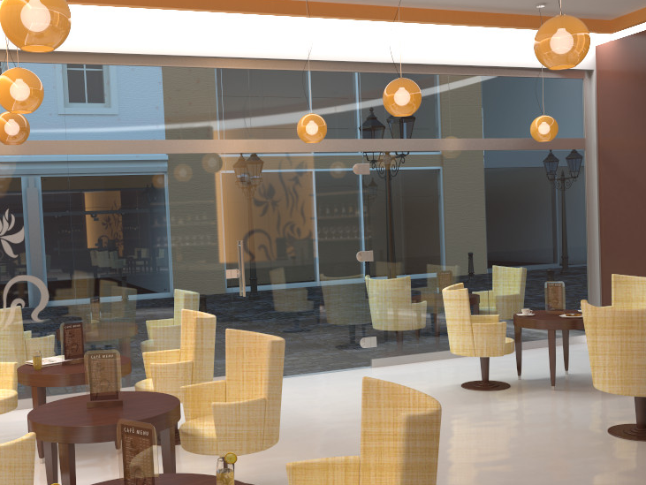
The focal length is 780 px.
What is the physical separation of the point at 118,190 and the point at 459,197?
4.06m

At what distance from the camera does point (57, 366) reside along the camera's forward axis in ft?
19.7

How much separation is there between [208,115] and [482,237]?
3680 millimetres

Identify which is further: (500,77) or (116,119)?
(500,77)

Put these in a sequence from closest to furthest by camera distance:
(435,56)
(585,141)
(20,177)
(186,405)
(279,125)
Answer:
(186,405)
(20,177)
(279,125)
(435,56)
(585,141)

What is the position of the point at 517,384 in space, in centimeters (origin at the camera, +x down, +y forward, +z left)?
(142, 790, -194)

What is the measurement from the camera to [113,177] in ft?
26.0

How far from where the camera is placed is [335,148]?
29.2 ft

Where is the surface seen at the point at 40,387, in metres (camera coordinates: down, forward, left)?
(1.08, 5.70, 2.10)

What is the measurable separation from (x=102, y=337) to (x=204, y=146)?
226 cm

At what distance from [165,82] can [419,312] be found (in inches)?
155

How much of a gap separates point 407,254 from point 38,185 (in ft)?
13.8

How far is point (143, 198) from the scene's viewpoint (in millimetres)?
8034

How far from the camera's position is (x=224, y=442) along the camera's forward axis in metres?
4.53

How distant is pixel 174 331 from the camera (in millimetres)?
8166

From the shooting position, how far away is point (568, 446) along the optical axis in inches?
226

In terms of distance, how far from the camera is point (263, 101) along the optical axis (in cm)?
856

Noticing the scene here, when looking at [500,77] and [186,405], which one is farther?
[500,77]

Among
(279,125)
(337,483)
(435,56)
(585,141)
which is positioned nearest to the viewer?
(337,483)

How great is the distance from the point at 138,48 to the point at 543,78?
5.08m

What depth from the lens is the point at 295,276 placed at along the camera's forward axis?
8.71 meters

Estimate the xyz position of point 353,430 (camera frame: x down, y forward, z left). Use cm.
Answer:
(153, 636, -24)
